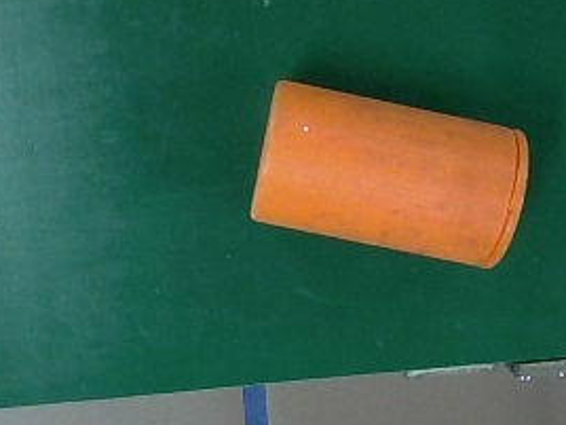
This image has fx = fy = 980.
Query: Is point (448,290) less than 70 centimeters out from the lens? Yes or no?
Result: Yes
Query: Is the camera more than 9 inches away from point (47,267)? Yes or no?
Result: Yes
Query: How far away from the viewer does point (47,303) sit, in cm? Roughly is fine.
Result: About 34 centimeters.
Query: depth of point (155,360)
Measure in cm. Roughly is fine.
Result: About 35 centimeters from the camera.
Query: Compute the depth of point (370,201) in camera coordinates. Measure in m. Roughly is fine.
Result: I'd estimate 0.32 meters.
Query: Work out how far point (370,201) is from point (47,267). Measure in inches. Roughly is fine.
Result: approx 5 inches
